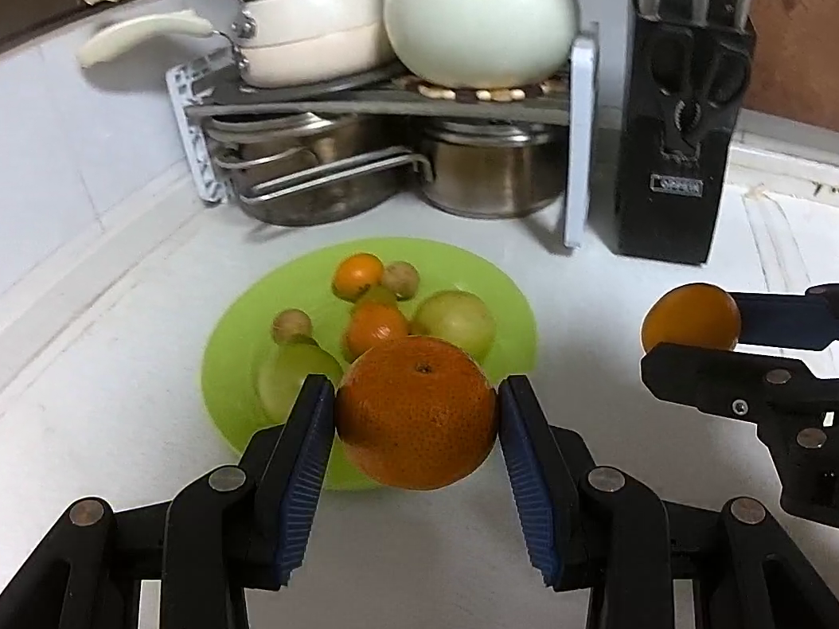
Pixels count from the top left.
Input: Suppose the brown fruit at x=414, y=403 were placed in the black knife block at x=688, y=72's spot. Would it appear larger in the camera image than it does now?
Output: no
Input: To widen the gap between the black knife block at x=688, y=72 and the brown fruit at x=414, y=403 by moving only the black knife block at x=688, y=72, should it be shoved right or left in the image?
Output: right
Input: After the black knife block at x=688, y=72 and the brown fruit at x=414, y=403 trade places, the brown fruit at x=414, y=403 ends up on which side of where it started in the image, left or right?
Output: right
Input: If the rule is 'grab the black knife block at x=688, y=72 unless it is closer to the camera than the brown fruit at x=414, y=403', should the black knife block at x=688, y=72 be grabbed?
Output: yes
